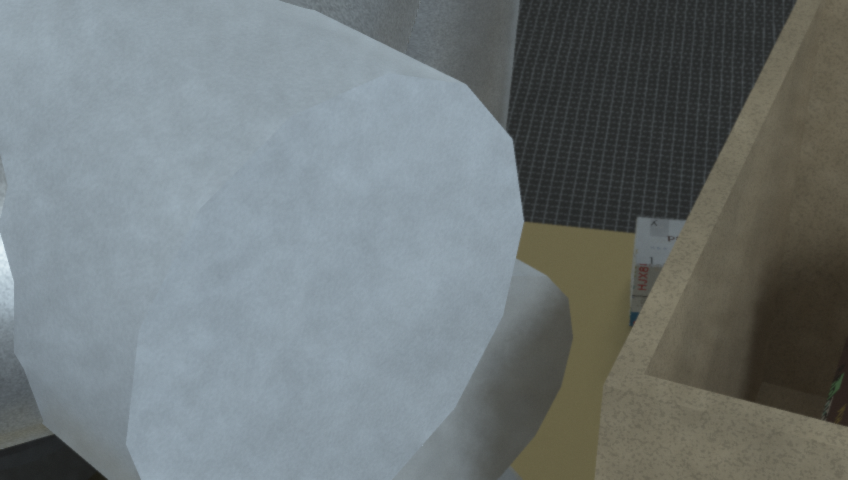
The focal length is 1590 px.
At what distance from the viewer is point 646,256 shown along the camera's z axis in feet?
2.692

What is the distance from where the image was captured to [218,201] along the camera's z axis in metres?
0.257

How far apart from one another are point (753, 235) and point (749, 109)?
0.205ft

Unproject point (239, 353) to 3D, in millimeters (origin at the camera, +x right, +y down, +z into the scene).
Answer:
(-32, 20, 276)

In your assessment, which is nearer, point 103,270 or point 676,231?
point 103,270

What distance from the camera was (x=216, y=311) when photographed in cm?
26.8

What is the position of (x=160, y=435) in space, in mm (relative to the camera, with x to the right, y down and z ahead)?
(-45, 33, 271)

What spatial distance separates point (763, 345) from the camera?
762mm

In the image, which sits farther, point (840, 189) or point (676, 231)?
point (676, 231)

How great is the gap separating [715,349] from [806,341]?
0.631ft

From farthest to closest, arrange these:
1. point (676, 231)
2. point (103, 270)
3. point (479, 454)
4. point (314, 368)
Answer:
point (676, 231)
point (479, 454)
point (314, 368)
point (103, 270)

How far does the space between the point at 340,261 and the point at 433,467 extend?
30.6cm

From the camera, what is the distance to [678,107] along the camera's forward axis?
2.641 metres

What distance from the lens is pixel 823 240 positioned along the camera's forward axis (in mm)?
740

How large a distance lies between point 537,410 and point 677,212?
5.896 feet

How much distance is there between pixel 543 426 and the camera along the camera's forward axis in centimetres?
77.2

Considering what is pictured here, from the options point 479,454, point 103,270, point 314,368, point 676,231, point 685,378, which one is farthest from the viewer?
point 676,231

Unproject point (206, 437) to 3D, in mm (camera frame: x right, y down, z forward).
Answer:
(-38, 35, 280)

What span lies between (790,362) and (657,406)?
0.352 meters

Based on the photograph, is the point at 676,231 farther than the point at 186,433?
Yes

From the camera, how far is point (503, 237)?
0.320 metres

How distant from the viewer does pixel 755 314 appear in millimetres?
698

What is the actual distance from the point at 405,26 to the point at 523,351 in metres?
0.266
